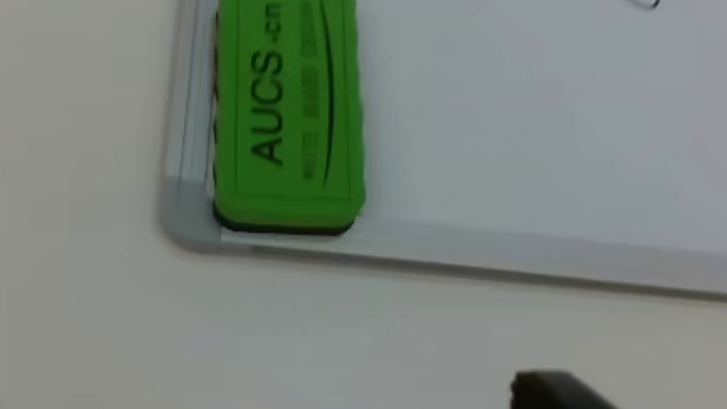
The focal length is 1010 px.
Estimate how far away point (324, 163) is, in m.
0.395
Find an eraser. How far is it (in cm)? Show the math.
Pixel: (287, 109)
Edge pixels: (215, 103), (360, 103)
Size in pixels = 360 - 215 = 145 px
Real size ≈ 5.9 cm
Distance from the camera = focal length · real size / size in pixels = 1010 · 5.9 / 145 = 41.1 cm
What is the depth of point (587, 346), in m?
0.405
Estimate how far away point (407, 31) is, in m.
0.460
